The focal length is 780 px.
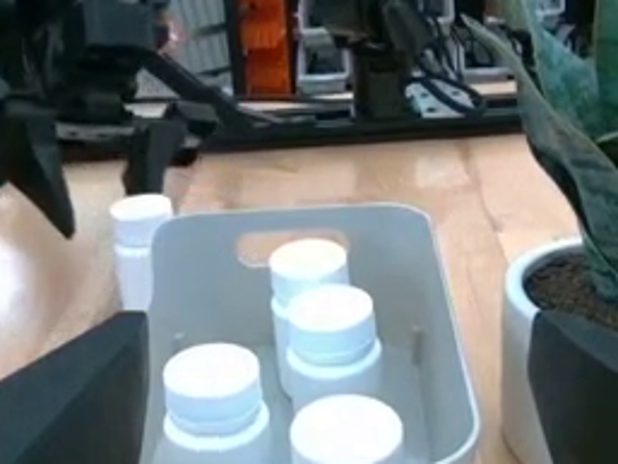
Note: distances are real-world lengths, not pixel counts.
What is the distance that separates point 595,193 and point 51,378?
9.40 inches

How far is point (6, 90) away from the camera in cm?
45.0

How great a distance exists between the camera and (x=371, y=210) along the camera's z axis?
38.6cm

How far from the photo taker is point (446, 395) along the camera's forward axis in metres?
0.301

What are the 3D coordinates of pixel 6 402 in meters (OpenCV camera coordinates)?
(-0.030, 0.017, 0.074)

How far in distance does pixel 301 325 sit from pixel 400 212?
3.69 inches

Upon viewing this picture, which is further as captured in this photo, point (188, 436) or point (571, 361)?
point (188, 436)

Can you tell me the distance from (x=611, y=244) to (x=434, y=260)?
3.21 inches

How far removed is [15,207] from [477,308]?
410 mm

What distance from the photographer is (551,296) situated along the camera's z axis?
0.326 meters

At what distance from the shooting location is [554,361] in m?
0.101

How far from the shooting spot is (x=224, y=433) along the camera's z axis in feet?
0.903

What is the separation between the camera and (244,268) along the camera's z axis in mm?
410

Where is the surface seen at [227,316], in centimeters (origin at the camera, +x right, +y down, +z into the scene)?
(-4.5, 4.5, 41.9)

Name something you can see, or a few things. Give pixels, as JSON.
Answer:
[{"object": "bottle", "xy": [138, 241]}]

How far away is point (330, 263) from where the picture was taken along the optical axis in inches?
13.81

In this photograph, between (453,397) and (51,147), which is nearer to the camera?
(453,397)
